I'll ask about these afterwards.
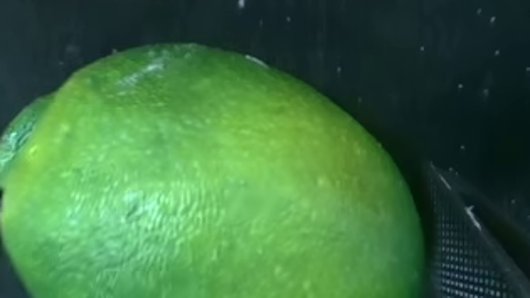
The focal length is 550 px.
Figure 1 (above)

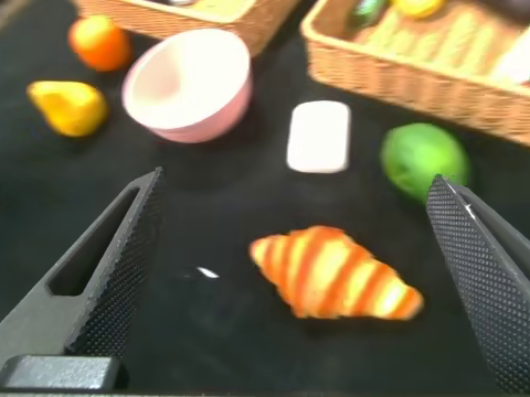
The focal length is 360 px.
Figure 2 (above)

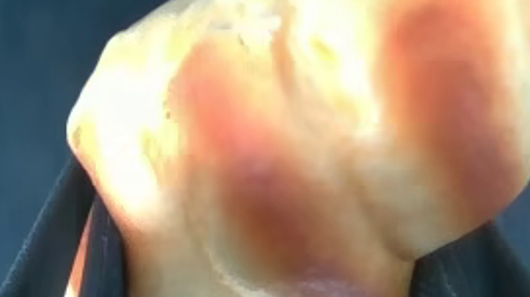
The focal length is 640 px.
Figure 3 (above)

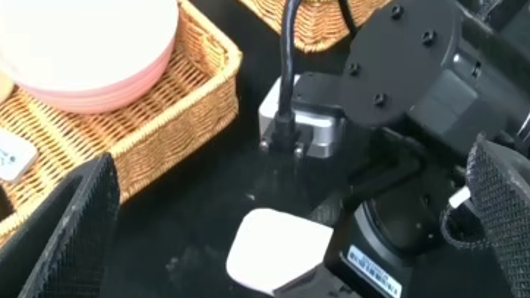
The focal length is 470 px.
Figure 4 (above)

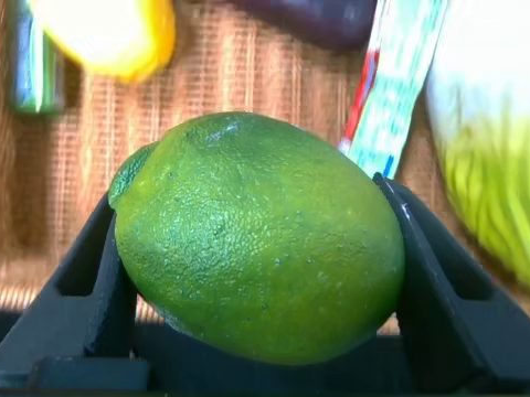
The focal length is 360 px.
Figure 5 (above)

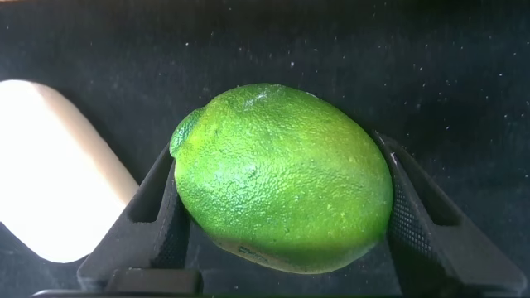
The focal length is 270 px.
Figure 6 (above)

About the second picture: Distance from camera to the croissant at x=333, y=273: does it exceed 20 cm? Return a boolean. true
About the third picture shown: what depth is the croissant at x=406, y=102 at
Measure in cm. ~8.0 cm
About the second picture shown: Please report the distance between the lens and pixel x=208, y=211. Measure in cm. ~40.5 cm
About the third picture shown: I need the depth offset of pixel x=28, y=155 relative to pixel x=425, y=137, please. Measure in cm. ~9.2 cm
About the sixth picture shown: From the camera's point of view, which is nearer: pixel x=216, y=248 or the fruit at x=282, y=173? the fruit at x=282, y=173
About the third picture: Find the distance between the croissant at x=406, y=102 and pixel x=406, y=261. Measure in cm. ~2.6 cm
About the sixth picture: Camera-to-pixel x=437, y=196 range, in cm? ~8.6 cm
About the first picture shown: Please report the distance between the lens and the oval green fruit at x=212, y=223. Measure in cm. ~8.1 cm
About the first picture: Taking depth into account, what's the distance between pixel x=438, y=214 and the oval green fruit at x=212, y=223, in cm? ~5.6 cm
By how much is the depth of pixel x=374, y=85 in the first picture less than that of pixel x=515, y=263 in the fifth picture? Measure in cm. 4.4 cm
